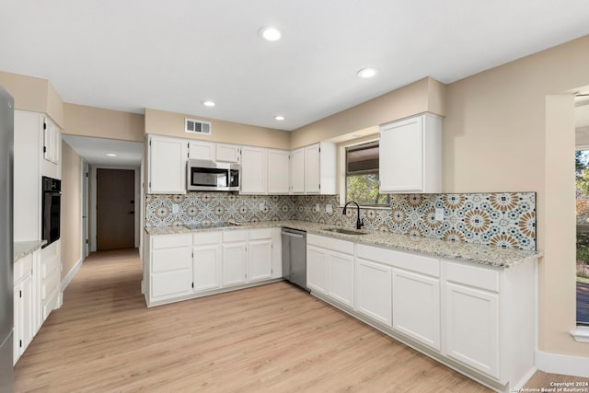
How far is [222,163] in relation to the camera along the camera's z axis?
4.03 meters

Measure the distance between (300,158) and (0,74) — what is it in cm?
343

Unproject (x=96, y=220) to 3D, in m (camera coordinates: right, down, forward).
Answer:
(-5.02, 0.61, 6.89)

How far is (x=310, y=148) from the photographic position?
4223 millimetres

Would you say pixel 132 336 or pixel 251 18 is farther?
pixel 132 336

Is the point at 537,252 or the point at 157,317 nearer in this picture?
the point at 537,252

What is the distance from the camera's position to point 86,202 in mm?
6145

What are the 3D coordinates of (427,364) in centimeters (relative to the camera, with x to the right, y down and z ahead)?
(104, 132, 213)

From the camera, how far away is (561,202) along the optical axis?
2.05 m

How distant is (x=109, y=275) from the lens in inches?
183

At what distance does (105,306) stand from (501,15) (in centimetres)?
463

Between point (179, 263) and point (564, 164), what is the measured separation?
12.7 ft

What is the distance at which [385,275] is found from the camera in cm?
255

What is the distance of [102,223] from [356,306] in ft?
22.8

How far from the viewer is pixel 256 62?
2305 millimetres

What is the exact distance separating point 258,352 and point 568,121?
10.1ft

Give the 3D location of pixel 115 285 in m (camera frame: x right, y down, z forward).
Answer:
(-2.69, 1.34, 4.09)

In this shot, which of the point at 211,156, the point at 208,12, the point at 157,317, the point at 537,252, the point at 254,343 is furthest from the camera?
the point at 211,156

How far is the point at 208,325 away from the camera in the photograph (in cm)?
280

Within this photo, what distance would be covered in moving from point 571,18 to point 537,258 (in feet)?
5.36

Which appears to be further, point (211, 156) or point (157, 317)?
point (211, 156)

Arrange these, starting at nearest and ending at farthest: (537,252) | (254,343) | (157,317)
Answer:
(537,252) → (254,343) → (157,317)

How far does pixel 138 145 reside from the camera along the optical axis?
439 centimetres
